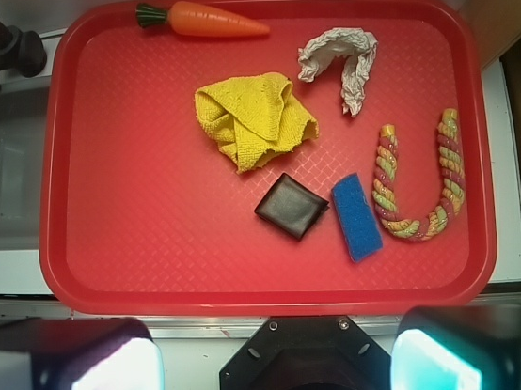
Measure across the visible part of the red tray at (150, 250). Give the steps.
Actual span ≈ 42.1 cm
Edge pixels: (44, 155), (488, 155)
Span in pixels = 488 - 44 = 444 px
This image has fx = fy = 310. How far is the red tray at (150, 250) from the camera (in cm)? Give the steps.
Depth = focal length * actual span / span in pixels = 310 * 42.1 / 444 = 29.4 cm
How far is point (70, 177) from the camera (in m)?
0.302
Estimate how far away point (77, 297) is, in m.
0.281
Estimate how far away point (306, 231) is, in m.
0.269
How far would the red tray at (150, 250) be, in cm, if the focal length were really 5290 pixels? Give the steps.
Depth = focal length * actual span / span in pixels = 5290 * 42.1 / 444 = 501.6 cm
